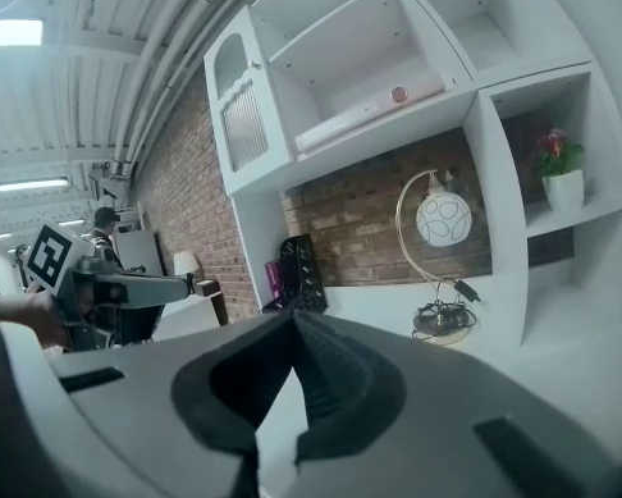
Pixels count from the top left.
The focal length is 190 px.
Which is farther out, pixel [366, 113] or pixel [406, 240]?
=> pixel [406, 240]
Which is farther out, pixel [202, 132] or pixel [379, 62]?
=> pixel [202, 132]
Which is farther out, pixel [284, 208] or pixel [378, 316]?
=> pixel [284, 208]
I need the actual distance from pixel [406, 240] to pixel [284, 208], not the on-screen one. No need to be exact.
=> 53 centimeters
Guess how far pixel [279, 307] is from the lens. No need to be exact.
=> 65 centimeters
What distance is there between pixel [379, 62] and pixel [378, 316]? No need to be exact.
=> 81 centimeters
